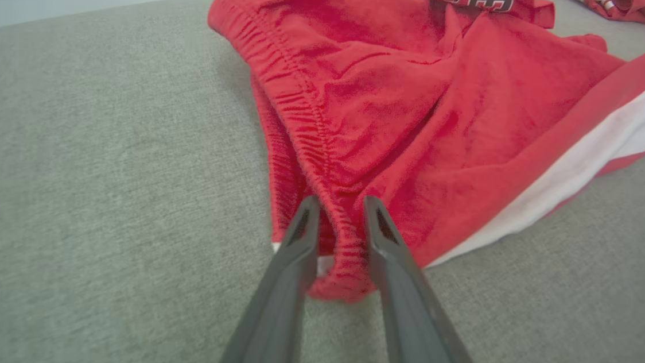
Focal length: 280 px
**Work out how far the surface at <527, 305> is from the camera's viewpoint.**
10.8 cm

**Find the distance between the garment at <422, 92> and the camera.**
14.0 cm

**Between the surface at <473, 285> and the surface at <109, 146>, which is at greater depth?**
the surface at <109, 146>

**What's the length of the vector from the surface at <492, 158> to the garment at <422, 92>?**
5.0 cm

**For the surface at <492, 158> and the surface at <386, 201>, whose distance to the camera is larger?**
the surface at <492, 158>

**From the camera, how far is the surface at <326, 43>?**
13.8 cm

**Range to the surface at <374, 162>?**
12.6 cm

**Estimate the distance that separates the surface at <386, 201> and the surface at <527, 305>.**
7.3 cm

